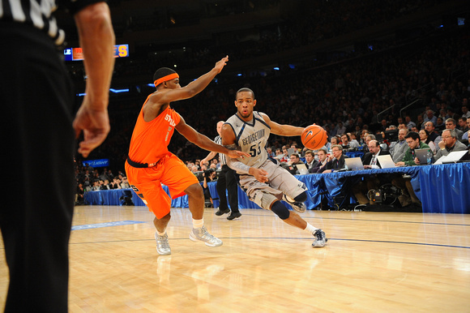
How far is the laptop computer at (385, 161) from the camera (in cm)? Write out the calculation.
Edge pixels: (377, 156), (395, 166)
True size ≈ 41.2 cm
Size in pixels = sqrt((395 - 377)^2 + (166 - 156)^2) = 21 px
Focal length ≈ 390 px
Depth = focal length * true size / size in pixels = 390 * 41.2 / 21 = 765.1 cm
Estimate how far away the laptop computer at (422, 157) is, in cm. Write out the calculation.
Edge pixels: (422, 148), (422, 165)
True size ≈ 31.5 cm
Size in pixels = 165 - 148 = 17 px
Depth = focal length * true size / size in pixels = 390 * 31.5 / 17 = 722.6 cm
